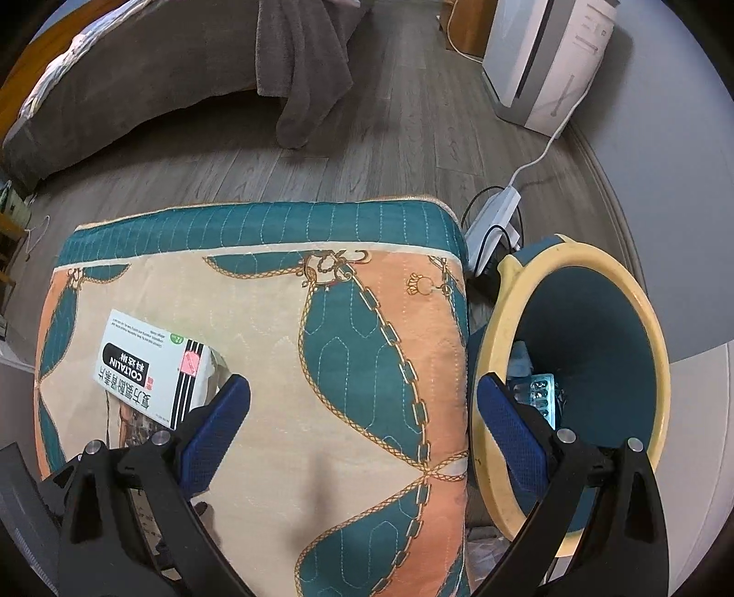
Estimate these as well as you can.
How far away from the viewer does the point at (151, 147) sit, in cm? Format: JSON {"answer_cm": 61.8}
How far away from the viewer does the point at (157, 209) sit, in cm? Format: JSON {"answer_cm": 52.7}
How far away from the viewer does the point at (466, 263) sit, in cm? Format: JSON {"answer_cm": 24.2}
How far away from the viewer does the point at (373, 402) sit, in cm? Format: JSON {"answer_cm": 17.5}
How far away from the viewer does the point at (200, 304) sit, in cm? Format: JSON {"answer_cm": 20.1}
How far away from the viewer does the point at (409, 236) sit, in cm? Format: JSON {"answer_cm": 21.5}
